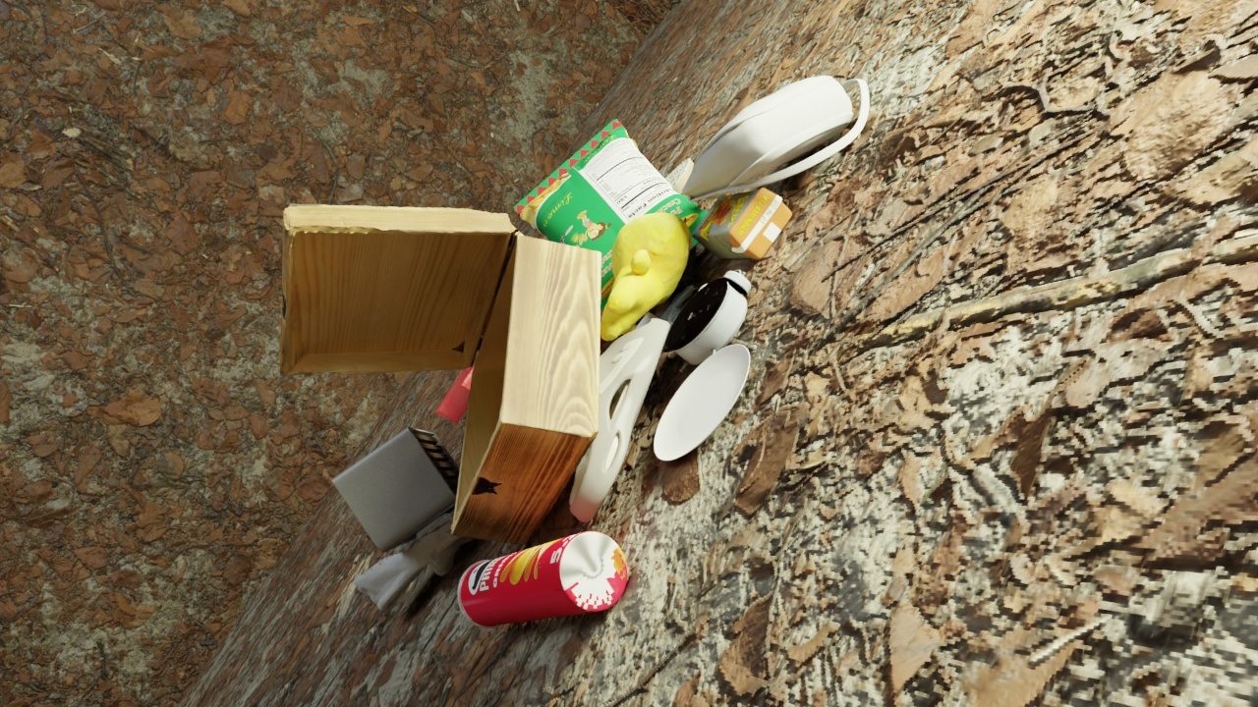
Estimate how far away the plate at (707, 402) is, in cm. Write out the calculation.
Edges: (747, 348), (656, 457)
Real size across the view ≈ 13.6 cm
Size in pixels = sqrt((747 - 656)^2 + (457 - 348)^2) = 142 px
Focal length ≈ 900 px
Distance from the camera = focal length * real size / size in pixels = 900 * 13.6 / 142 = 86.2 cm
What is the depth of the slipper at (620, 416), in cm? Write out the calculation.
Edges: (647, 319), (580, 522)
Real size across the view ≈ 23.1 cm
Size in pixels = sqrt((647 - 580)^2 + (522 - 319)^2) = 214 px
Distance from the camera = focal length * real size / size in pixels = 900 * 23.1 / 214 = 97.1 cm
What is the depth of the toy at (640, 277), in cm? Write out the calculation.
Edges: (650, 213), (623, 334)
Real size across the view ≈ 14.9 cm
Size in pixels = sqrt((650 - 623)^2 + (334 - 213)^2) = 124 px
Distance from the camera = focal length * real size / size in pixels = 900 * 14.9 / 124 = 108.1 cm
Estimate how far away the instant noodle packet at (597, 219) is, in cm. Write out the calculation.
Edges: (601, 128), (694, 232)
Real size across the view ≈ 19.0 cm
Size in pixels = sqrt((694 - 601)^2 + (232 - 128)^2) = 140 px
Distance from the camera = focal length * real size / size in pixels = 900 * 19.0 / 140 = 122.1 cm
